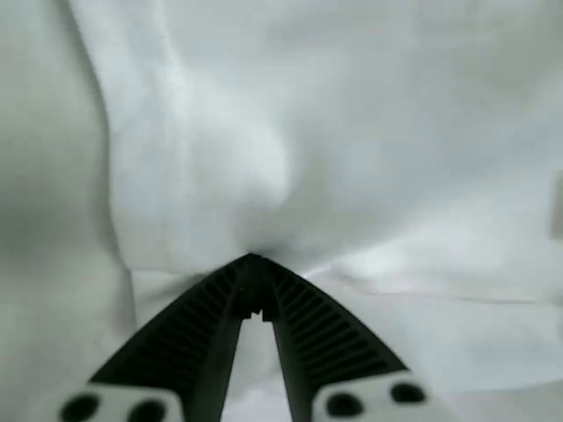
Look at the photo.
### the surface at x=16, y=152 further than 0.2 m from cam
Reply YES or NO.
NO

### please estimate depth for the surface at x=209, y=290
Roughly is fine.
0.12 m

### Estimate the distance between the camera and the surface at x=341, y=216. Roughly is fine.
0.14 m

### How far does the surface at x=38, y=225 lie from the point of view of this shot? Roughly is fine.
0.12 m

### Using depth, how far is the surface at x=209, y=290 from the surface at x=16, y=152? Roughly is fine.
0.07 m

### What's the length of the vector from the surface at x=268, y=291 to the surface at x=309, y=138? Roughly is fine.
0.05 m

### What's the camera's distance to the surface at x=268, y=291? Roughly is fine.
0.13 m

